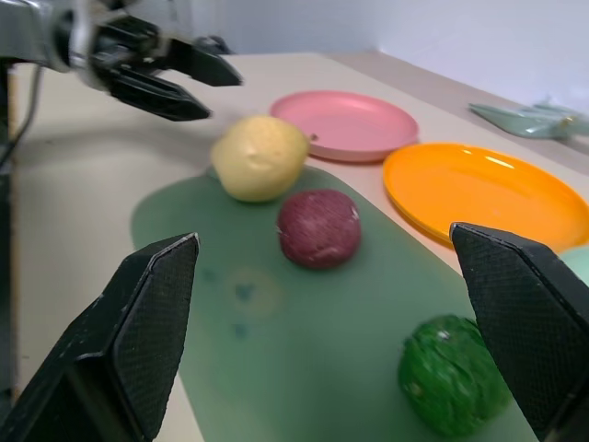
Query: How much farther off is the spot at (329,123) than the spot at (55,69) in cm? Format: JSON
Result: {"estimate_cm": 20.4}
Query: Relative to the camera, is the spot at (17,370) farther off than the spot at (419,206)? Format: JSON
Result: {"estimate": false}
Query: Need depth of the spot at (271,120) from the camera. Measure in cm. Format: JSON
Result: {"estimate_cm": 30.6}
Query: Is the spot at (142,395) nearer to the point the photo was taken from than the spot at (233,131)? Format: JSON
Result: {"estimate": true}
